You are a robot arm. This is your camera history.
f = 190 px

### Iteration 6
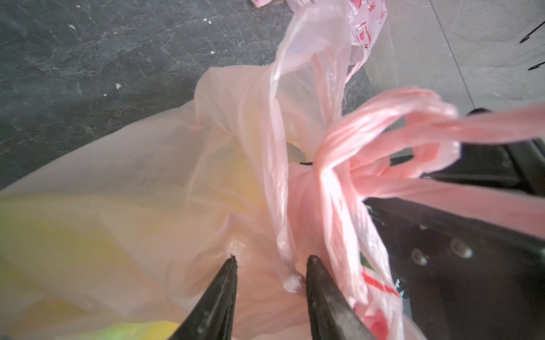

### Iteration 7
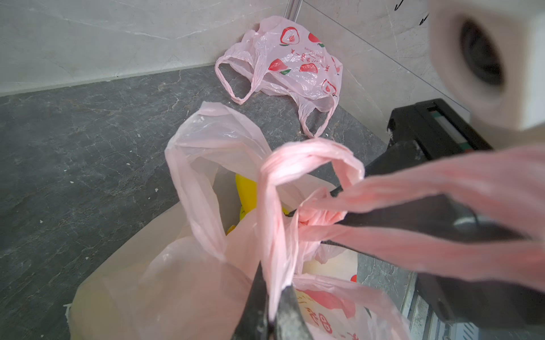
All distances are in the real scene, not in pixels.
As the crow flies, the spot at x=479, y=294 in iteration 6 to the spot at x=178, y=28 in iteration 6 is 36.7cm.
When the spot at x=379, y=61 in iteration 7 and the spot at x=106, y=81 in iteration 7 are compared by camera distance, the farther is the spot at x=379, y=61 in iteration 7.
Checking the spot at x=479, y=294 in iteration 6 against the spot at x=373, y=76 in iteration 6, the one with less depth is the spot at x=479, y=294 in iteration 6.
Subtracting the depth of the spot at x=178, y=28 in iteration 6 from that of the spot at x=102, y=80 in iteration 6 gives -6.3cm.
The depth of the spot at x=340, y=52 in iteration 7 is 67.6cm.
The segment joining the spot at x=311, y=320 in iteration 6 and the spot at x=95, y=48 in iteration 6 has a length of 30.7cm.
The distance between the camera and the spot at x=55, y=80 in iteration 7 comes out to 38.5cm.
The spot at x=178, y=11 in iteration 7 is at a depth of 46.3cm.
